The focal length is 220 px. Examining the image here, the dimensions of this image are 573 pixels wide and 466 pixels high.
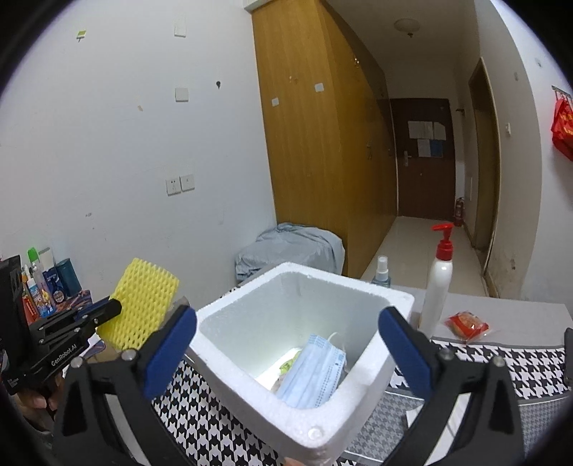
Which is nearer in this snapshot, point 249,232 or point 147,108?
point 147,108

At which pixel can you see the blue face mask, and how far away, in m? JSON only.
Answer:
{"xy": [315, 369], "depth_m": 0.176}

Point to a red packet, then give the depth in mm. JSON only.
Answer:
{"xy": [466, 324], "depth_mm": 275}

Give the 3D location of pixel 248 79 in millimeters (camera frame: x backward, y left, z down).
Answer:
(-1274, 283, -1214)

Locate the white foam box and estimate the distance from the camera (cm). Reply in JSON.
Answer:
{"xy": [247, 355], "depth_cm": 25.6}

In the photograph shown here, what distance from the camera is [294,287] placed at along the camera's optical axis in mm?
286

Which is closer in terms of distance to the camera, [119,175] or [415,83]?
[119,175]

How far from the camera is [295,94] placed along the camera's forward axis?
4.135ft

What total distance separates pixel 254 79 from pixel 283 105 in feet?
1.13

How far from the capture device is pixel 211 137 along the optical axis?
1156mm

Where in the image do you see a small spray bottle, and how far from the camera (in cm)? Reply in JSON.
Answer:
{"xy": [381, 272], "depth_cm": 35.3}

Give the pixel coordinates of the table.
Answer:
[535, 371]

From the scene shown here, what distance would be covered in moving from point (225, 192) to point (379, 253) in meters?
1.77

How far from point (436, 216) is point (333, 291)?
12.477 feet

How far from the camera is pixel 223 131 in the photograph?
1216 mm

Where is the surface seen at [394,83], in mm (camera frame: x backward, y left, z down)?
(-2602, -1803, -2683)

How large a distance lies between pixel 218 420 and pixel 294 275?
23.8 cm

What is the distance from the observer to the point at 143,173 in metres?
0.87

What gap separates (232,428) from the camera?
0.21 metres

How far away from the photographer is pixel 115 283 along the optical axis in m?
0.81

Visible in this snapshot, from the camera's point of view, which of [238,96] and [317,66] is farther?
[238,96]

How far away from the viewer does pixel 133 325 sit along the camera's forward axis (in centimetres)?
18.6

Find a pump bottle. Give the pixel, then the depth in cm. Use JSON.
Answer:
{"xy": [439, 283], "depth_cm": 26.5}
